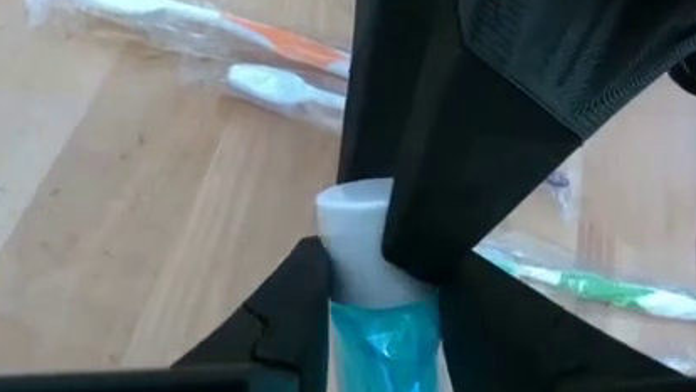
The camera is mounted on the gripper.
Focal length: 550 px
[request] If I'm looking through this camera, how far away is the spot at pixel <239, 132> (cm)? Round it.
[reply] approx. 21 cm
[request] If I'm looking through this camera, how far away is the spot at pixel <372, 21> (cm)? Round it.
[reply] approx. 11 cm
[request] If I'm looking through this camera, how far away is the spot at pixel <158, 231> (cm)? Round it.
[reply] approx. 19 cm
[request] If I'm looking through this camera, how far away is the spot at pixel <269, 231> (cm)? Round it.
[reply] approx. 21 cm
